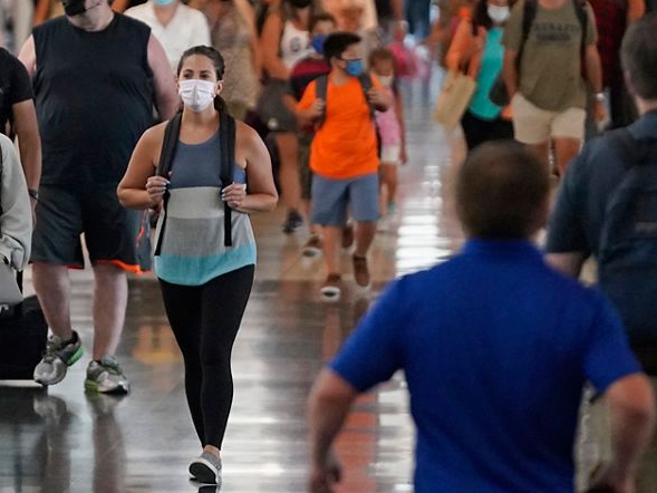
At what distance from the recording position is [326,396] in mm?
8647

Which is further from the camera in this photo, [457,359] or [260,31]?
[260,31]

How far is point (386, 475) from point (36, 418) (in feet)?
8.19

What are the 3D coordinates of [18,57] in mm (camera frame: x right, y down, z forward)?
(-1298, -791, 19435)

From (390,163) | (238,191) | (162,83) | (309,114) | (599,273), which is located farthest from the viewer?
(390,163)

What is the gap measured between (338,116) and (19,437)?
23.1 feet

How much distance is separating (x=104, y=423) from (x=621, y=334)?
408 inches

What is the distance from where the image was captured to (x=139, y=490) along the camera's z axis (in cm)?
1647

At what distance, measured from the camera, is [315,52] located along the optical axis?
30463 mm

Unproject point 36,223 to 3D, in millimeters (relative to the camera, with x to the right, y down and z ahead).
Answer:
(-1219, -95, 19383)

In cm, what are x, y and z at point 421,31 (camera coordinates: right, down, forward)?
(128, -298, 6452)

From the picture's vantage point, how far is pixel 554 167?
3178 cm

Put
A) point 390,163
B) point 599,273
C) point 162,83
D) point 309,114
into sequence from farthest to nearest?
1. point 390,163
2. point 309,114
3. point 162,83
4. point 599,273

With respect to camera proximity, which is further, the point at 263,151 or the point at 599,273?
the point at 263,151

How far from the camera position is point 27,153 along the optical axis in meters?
18.7

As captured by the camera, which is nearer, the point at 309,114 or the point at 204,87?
the point at 204,87

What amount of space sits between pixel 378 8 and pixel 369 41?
11718 mm

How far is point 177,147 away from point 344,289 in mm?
9471

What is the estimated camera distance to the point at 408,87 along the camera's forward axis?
5793cm

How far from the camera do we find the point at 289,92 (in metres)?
30.9

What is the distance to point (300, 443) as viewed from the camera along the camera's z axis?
18013 mm

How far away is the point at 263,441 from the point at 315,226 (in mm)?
10723

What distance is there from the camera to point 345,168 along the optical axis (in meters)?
25.1
